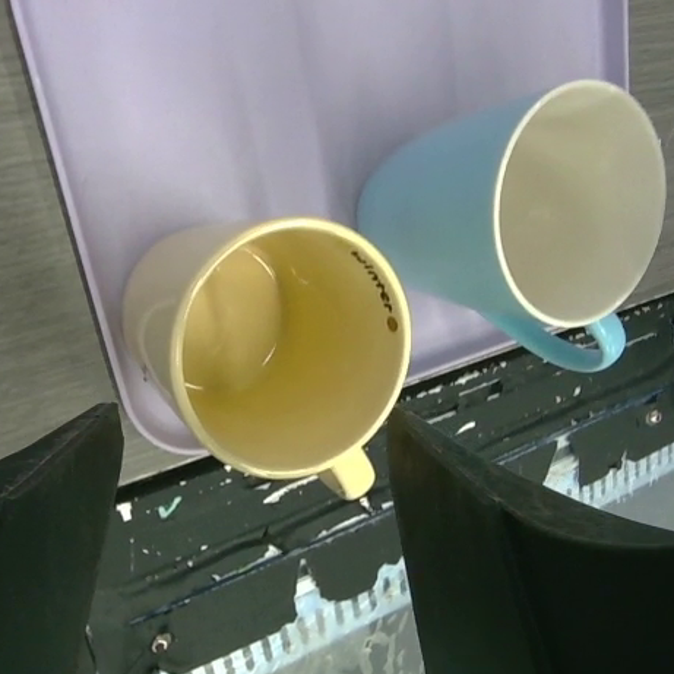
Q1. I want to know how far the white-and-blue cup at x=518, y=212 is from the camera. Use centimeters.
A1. Somewhere near 25.7 centimeters.

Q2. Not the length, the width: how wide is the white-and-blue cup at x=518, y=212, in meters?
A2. My estimate is 0.098 meters.

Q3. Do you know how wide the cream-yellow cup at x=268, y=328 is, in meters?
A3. Close to 0.074 meters.

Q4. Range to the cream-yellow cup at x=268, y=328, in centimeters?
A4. 26.0 centimeters or so.

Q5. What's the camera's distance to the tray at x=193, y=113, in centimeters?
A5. Roughly 24.1 centimeters from the viewpoint.

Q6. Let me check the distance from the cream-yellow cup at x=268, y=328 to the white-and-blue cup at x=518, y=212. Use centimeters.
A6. That's roughly 12.4 centimeters.

